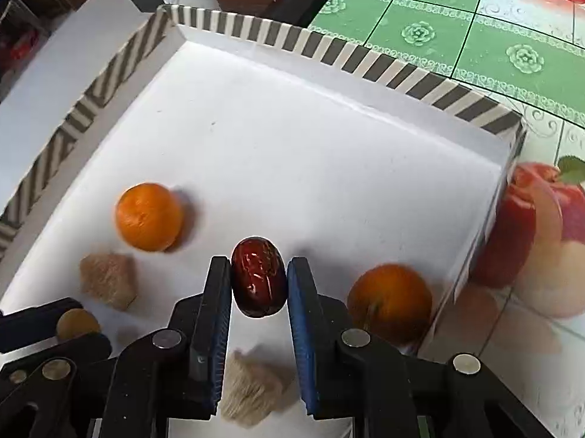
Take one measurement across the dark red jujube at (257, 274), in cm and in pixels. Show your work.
Actual size ≈ 2.8 cm
Edges: (252, 236), (264, 317)
Size in the image = √((264 − 252)² + (317 − 236)²) = 82 px
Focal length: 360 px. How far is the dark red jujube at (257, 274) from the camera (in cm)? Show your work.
Distance from the camera = focal length × actual size / size in the image = 360 × 2.8 / 82 = 12.3 cm
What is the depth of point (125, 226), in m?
0.17
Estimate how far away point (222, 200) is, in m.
0.18
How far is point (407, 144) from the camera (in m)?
0.16
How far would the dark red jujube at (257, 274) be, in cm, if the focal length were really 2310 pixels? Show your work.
Distance from the camera = focal length × actual size / size in the image = 2310 × 2.8 / 82 = 78.9 cm
